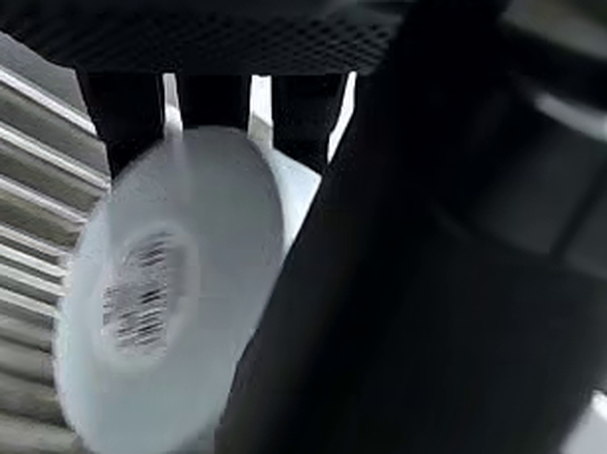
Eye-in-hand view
depth at the point at (161,157) - 13 centimeters
measured distance the point at (159,199) to the point at (149,171) - 1 centimeter
direct distance the point at (286,345)–the point at (161,157) - 8 centimeters
camera range to the point at (149,171) - 13 centimeters
the point at (407,357) depth - 5 centimeters
depth at the point at (356,32) - 7 centimeters
the point at (159,199) z-depth - 13 centimeters
